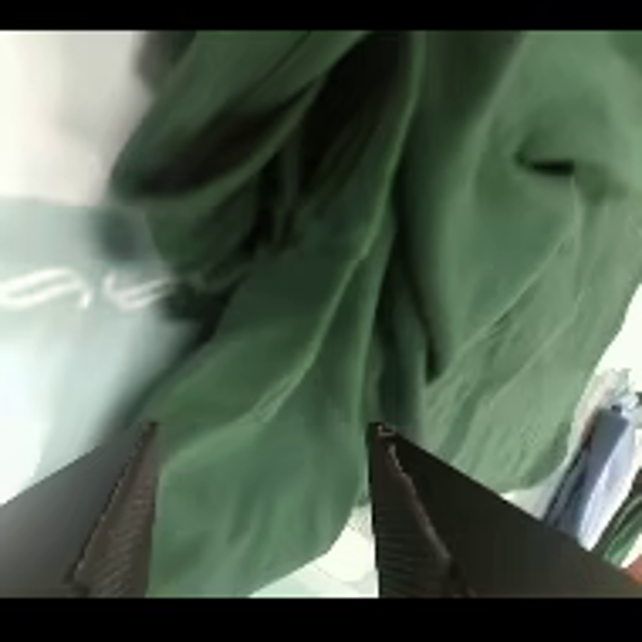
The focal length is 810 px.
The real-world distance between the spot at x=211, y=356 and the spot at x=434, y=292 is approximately 0.084 metres.
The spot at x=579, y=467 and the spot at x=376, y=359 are 0.529 metres apart.
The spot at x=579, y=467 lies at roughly 0.763 metres from the camera.
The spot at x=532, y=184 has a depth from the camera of 0.314 metres.
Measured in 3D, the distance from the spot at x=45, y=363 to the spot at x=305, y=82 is 0.090 metres.
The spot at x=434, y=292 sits 0.271 metres from the camera.
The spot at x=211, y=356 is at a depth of 0.224 metres.
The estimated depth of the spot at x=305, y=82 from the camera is 0.193 metres.
